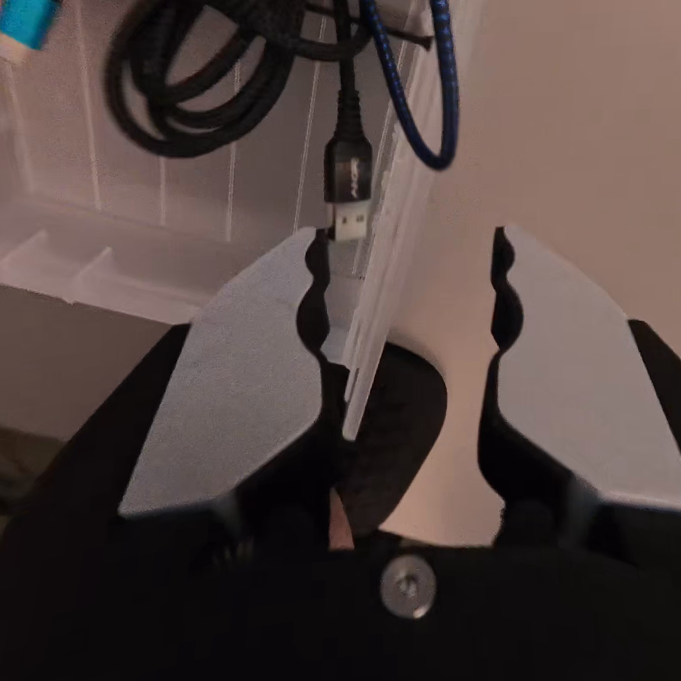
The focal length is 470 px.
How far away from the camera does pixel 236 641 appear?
5.4cm

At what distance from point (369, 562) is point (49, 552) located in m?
0.04

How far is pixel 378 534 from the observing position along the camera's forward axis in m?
0.43

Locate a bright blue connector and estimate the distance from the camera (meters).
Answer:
(22,16), 0.123 meters

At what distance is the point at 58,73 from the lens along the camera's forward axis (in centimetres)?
21.9

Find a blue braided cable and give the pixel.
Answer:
(432,3)

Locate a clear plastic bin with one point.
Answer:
(377, 305)

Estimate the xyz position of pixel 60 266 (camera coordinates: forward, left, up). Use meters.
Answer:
(0.243, 0.128, 0.039)

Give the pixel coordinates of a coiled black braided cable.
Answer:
(195, 99)

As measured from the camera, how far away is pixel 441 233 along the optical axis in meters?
0.23

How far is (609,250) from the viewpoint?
0.698 ft

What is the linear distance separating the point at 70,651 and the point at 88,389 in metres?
0.33

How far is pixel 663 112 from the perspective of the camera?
6.58 inches

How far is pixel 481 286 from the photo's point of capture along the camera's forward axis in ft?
0.79

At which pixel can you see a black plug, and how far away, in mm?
(350, 178), 144 mm

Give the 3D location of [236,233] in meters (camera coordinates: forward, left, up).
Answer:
(0.255, 0.052, 0.060)

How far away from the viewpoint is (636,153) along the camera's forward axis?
18.0 centimetres
